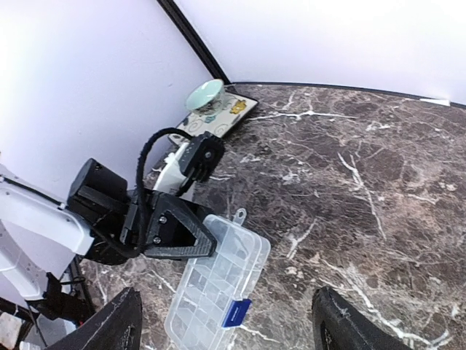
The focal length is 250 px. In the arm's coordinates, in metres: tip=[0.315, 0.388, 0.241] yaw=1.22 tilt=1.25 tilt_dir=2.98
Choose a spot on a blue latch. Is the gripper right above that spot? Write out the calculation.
Blue latch: at (238, 309)
Going straight down, the gripper lands at: (323, 336)
Error right in the picture ~ -0.036 m
Error up in the picture ~ 0.018 m
Picture right, in the arm's axes = (cos(yaw), sin(yaw)) = (cos(1.22), sin(1.22)) = (0.344, 0.939)
Picture up, in the arm's axes = (-sin(yaw), cos(yaw)) = (-0.939, 0.344)
Move = error right * picture right + error up * picture up = -0.036 * (0.344, 0.939) + 0.018 * (-0.939, 0.344) = (-0.029, -0.028) m
Goal = tip + move = (0.315, 0.388) + (-0.029, -0.028) = (0.286, 0.360) m
Length of the move = sqrt((-0.029)**2 + (-0.028)**2) = 0.040 m
Lined up (within 0.02 m)? 0.040 >= 0.02, so no
